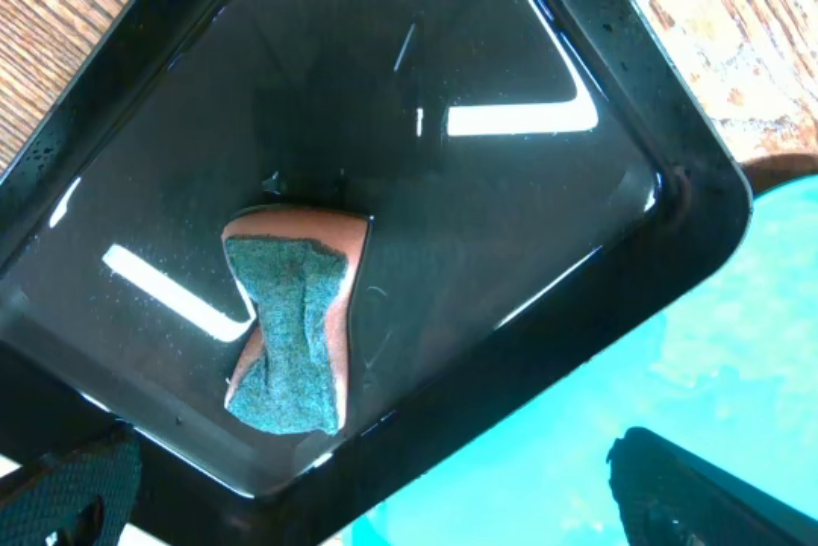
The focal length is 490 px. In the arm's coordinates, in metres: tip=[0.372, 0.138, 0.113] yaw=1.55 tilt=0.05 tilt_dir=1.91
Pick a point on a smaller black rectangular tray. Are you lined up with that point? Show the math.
Smaller black rectangular tray: pixel (71, 288)
Spot straight below the gripper: (363, 254)
Offset right in the picture ~ -0.124 m
Offset up in the picture ~ -0.025 m
Picture right, in the arm's axes = (cos(yaw), sin(yaw)) = (cos(1.55), sin(1.55)) = (0.021, 1.000)
Picture up, in the arm's axes = (-sin(yaw), cos(yaw)) = (-1.000, 0.021)
Move = offset right * picture right + offset up * picture up = -0.124 * (0.021, 1.000) + (-0.025) * (-1.000, 0.021) = (0.022, -0.125) m
Goal = tip + move = (0.372, 0.138) + (0.022, -0.125) = (0.394, 0.013) m
Length of the move = sqrt(0.022**2 + (-0.125)**2) = 0.127 m
Lined up (within 0.02 m)? 0.127 >= 0.02, so no
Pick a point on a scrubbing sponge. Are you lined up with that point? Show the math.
Scrubbing sponge: pixel (288, 328)
Spot straight below the gripper: (363, 254)
Offset right in the picture ~ -0.027 m
Offset up in the picture ~ -0.027 m
Picture right, in the arm's axes = (cos(yaw), sin(yaw)) = (cos(1.55), sin(1.55)) = (0.021, 1.000)
Picture up, in the arm's axes = (-sin(yaw), cos(yaw)) = (-1.000, 0.021)
Move = offset right * picture right + offset up * picture up = -0.027 * (0.021, 1.000) + (-0.027) * (-1.000, 0.021) = (0.026, -0.028) m
Goal = tip + move = (0.372, 0.138) + (0.026, -0.028) = (0.398, 0.110) m
Length of the move = sqrt(0.026**2 + (-0.028)**2) = 0.038 m
Lined up (within 0.02 m)? 0.038 >= 0.02, so no
